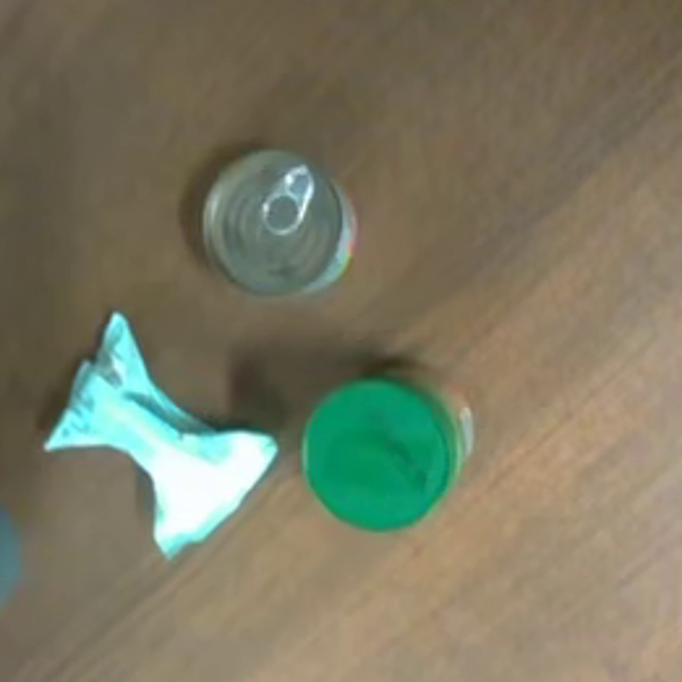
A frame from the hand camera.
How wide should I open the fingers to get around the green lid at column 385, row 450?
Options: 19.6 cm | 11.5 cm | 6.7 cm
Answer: 6.7 cm
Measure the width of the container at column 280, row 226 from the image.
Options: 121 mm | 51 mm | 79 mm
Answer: 79 mm
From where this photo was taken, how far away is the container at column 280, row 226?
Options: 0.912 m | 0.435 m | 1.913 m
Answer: 0.435 m
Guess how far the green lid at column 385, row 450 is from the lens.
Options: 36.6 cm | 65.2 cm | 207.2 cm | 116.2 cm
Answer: 36.6 cm
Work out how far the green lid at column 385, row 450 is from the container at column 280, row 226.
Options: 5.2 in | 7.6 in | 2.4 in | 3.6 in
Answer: 5.2 in
